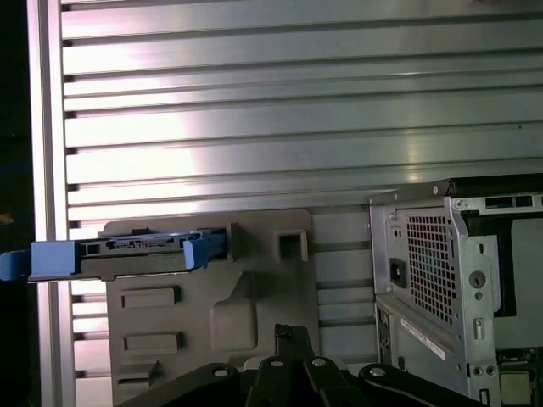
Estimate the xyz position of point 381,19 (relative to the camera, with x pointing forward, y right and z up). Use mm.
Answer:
(362, 119, 204)

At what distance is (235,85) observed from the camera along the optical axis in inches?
14.21

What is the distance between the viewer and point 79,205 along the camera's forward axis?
359 mm

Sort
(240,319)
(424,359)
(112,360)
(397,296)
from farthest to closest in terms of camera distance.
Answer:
(112,360) > (397,296) > (424,359) > (240,319)

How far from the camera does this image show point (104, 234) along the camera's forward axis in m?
0.35

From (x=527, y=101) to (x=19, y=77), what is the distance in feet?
4.87

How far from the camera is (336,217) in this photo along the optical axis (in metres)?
0.36

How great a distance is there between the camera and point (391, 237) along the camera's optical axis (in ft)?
1.07

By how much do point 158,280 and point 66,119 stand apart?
0.666ft

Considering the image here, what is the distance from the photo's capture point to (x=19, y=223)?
114.4cm

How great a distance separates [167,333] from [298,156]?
22.8 centimetres

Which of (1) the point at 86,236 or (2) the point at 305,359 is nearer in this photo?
(2) the point at 305,359

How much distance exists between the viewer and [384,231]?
341 mm

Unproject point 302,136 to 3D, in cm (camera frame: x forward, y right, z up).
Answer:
(35.9, 3.3, 7.6)

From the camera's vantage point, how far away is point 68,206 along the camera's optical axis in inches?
14.10

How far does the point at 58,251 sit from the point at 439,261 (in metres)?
0.25

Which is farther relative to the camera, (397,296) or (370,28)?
(370,28)

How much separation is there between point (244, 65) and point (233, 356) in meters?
0.31

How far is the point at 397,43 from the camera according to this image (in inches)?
14.22

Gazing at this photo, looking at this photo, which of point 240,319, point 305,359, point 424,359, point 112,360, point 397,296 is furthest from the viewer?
point 112,360

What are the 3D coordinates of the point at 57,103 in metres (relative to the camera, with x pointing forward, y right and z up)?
(0.360, -0.233, 0.113)

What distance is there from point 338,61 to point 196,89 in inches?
6.18

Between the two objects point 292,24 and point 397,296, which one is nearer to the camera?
point 397,296
